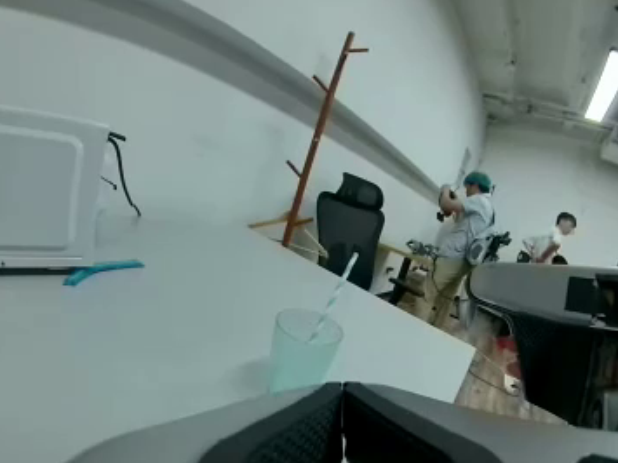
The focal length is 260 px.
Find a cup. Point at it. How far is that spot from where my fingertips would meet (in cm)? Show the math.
Where the fingertips would meet: at (356, 377), depth ≈ 11.0 cm
Cup: at (298, 361), depth ≈ 26.4 cm
Forward = object depth − fingertip depth = 26.4 − 11.0 = 15.4 cm
Right of the fingertips ≈ -5.0 cm
Down from the fingertips ≈ 5.7 cm
Distance = √(forward² + right² + down²) = √(15.4² + (-5.0)² + 5.7²) = 17.2 cm
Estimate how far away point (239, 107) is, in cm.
101.5
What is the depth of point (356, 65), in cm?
124.4
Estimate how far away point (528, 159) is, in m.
3.44
